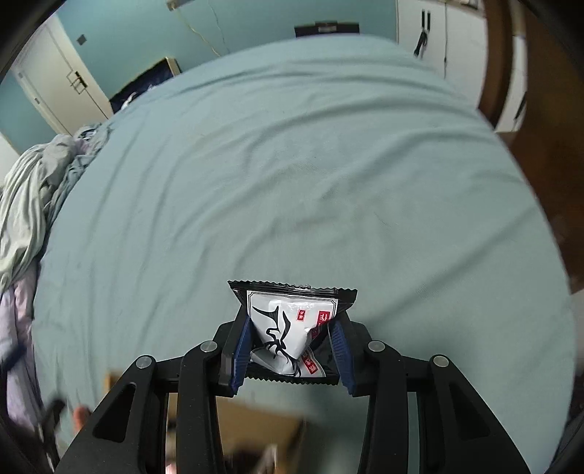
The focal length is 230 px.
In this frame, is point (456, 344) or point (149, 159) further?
point (149, 159)

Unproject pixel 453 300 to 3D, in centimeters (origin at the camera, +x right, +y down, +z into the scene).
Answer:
(13.1, 4.2, 14.4)

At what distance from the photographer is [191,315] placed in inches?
7.41

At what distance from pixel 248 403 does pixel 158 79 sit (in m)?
1.87

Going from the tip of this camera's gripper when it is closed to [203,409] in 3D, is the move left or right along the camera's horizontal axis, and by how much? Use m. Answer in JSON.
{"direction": "left", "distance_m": 0.025}

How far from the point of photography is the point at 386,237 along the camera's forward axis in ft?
0.59

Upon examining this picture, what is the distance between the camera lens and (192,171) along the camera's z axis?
10.51 inches

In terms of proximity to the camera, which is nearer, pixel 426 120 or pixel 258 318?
pixel 258 318

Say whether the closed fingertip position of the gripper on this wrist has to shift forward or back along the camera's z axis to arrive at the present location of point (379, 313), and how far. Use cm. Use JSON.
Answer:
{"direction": "forward", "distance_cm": 2.8}

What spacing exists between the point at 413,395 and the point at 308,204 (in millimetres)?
182

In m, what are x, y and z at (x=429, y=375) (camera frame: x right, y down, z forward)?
(0.050, 0.046, 0.060)

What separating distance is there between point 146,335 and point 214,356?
17.7 cm

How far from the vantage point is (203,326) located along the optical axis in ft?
0.60

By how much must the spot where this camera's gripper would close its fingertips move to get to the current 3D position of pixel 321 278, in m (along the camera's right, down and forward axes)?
(0.023, -0.012, 0.049)

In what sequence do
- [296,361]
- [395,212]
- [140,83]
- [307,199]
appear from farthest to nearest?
[140,83] → [307,199] → [395,212] → [296,361]

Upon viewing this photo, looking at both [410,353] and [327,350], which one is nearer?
[327,350]

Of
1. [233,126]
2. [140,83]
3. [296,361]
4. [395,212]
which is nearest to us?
[296,361]

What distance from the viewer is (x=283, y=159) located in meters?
0.24

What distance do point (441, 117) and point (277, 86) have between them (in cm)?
27.8

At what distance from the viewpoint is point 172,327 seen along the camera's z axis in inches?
7.36

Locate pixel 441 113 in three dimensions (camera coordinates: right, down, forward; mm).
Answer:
(221, -199, 232)

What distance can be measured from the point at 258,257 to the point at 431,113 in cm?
30.7

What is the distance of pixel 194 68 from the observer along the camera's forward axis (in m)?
0.56

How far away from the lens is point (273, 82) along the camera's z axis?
339mm

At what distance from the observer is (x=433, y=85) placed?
26.7cm

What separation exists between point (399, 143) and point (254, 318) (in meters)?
0.24

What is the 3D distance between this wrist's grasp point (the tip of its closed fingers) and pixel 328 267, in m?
0.06
